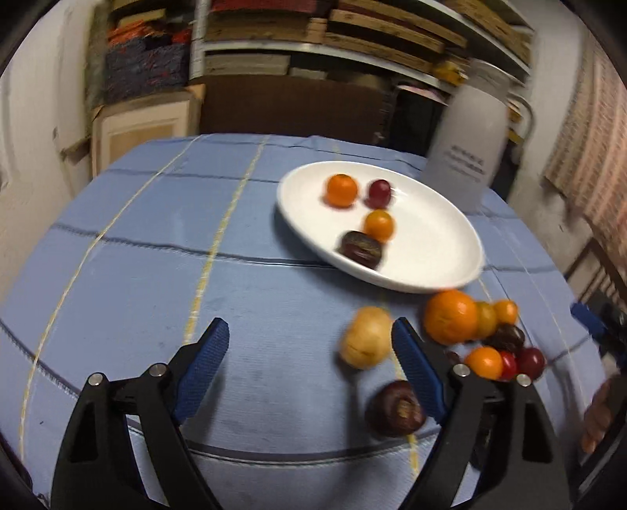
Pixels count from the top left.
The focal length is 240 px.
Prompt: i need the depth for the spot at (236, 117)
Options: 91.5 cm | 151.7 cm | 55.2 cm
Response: 91.5 cm

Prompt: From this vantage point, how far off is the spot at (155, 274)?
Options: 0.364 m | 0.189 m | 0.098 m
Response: 0.189 m

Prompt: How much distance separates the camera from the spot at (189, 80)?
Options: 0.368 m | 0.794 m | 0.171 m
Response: 0.794 m

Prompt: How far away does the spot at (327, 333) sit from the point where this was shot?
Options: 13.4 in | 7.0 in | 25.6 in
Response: 7.0 in

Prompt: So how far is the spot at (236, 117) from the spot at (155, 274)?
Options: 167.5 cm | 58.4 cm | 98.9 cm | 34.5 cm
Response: 98.9 cm

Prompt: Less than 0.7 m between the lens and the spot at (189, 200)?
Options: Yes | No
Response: Yes

